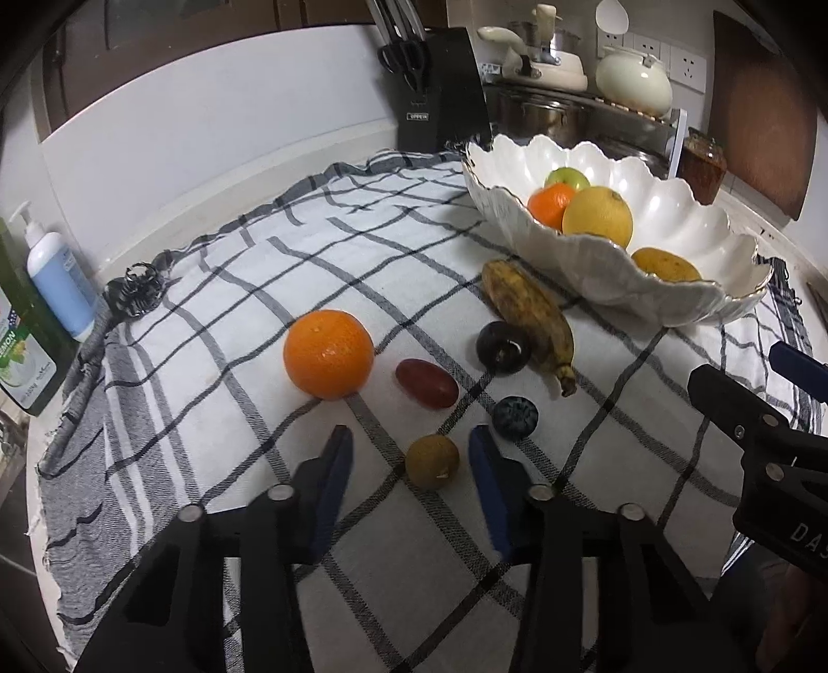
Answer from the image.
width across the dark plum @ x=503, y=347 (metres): 0.03
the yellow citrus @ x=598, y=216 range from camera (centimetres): 17
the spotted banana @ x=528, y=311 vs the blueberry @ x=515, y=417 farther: spotted banana
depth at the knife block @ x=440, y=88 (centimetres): 34
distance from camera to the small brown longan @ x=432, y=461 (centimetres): 12
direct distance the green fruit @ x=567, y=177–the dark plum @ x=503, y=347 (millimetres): 206
